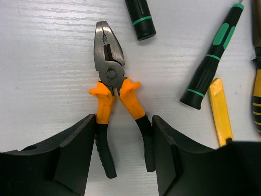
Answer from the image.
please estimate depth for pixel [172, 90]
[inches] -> 6.0in, roughly.
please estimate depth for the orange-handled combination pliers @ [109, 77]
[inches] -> 5.2in, roughly.
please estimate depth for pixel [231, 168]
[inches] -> 1.5in, roughly.
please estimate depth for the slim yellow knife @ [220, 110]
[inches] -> 6.1in, roughly.
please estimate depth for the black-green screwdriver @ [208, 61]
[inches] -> 5.5in, roughly.
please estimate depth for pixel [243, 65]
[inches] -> 6.1in, roughly.
